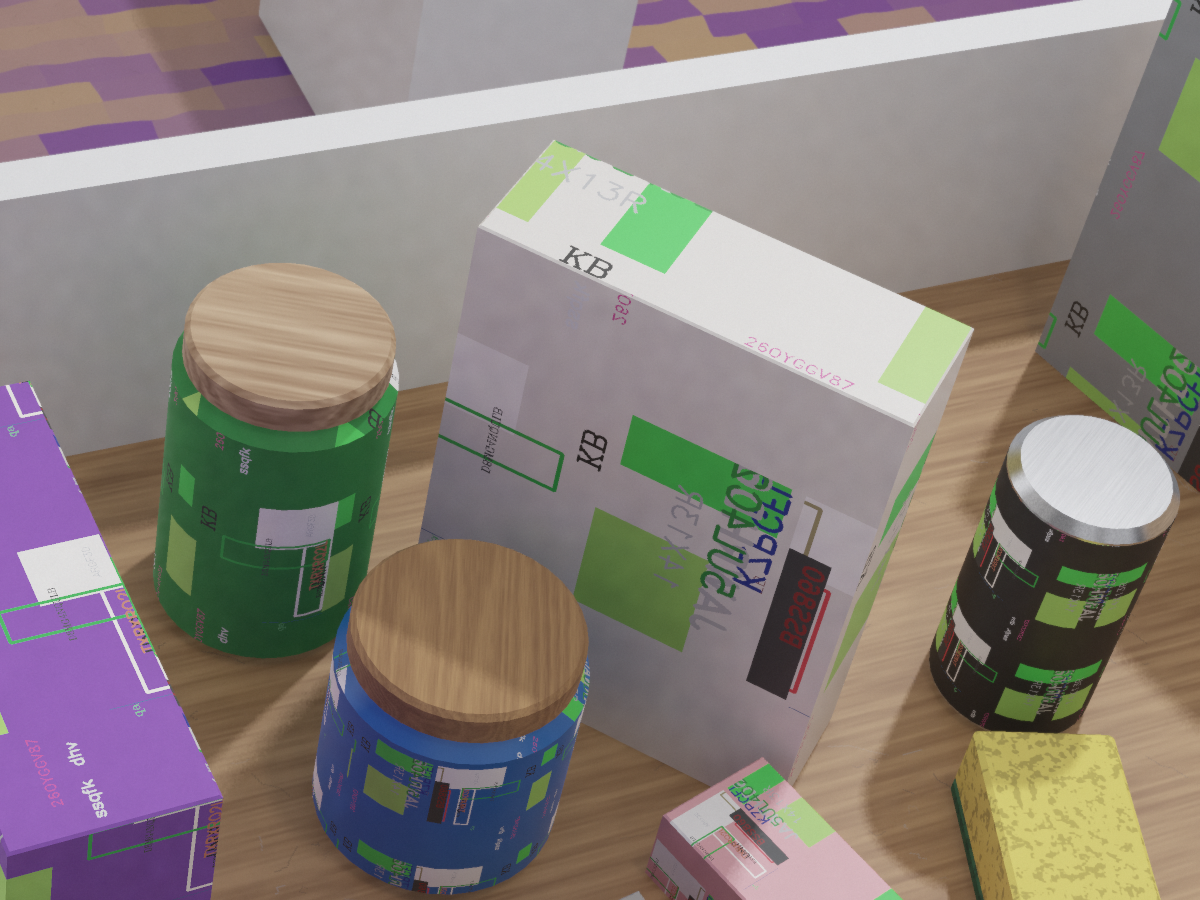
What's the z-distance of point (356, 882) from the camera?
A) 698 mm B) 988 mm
B

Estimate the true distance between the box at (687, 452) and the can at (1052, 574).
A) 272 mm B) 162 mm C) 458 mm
B

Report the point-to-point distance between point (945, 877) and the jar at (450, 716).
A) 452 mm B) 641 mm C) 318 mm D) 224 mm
D

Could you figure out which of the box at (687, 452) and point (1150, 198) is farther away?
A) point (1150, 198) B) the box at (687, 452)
A

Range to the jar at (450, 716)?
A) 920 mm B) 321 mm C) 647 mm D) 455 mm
A

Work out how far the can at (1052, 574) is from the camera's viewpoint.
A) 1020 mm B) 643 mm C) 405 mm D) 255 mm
A

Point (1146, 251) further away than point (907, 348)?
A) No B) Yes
B

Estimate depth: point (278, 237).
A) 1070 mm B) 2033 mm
A

